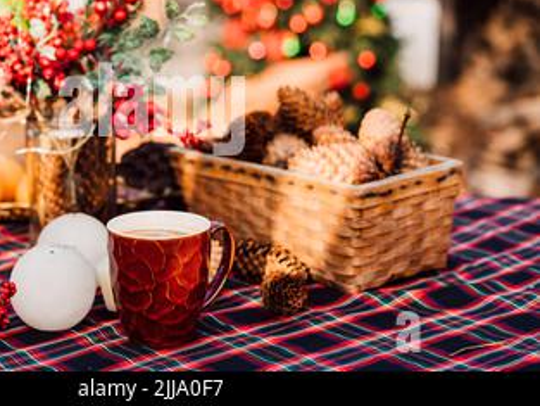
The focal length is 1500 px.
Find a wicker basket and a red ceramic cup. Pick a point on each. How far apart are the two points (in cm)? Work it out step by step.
Wicker basket: pixel (330, 215), depth ≈ 144.1 cm
Red ceramic cup: pixel (164, 273), depth ≈ 129.6 cm
Gap in the image plane ≈ 16.6 cm
Depth gap = 144.1 − 129.6 = 14.5 cm
Straight-line distance = √(gap in the image plane² + depth gap²) = √(16.6² + 14.5²) = 22.0 cm
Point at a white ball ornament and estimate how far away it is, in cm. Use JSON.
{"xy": [52, 287], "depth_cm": 132.7}
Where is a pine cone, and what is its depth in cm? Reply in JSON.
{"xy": [337, 163], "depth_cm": 144.9}
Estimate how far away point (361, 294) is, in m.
1.44
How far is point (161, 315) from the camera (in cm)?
129.9
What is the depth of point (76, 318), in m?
1.34
